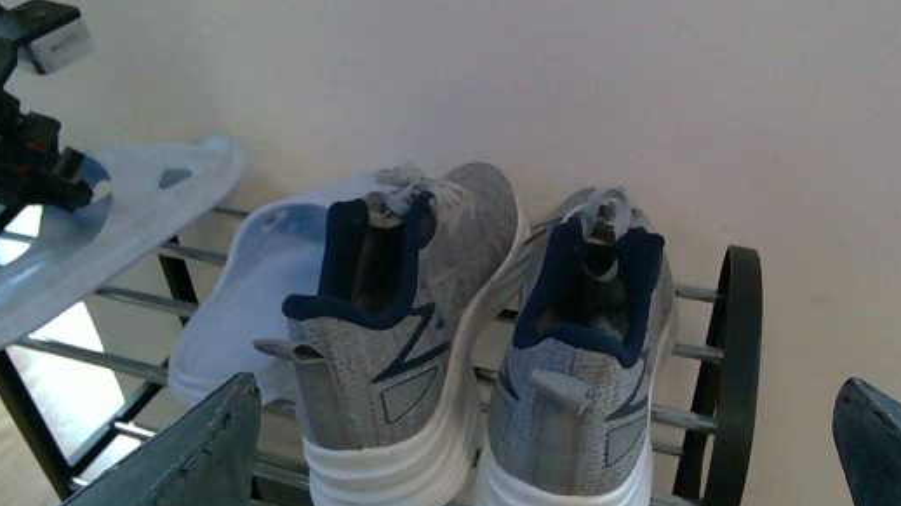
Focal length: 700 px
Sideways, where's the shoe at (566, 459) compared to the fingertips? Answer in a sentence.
Laterally, the shoe at (566, 459) lies away from the gripper tips by 2.2 cm right.
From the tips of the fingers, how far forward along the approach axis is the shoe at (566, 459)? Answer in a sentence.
In the pointing direction, the distance still to close between the jaws and the shoe at (566, 459) is 12.0 cm.
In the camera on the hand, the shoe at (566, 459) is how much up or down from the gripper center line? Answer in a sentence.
In the wrist camera image, the vertical offset of the shoe at (566, 459) from the gripper's pointing line is 14.5 cm down.
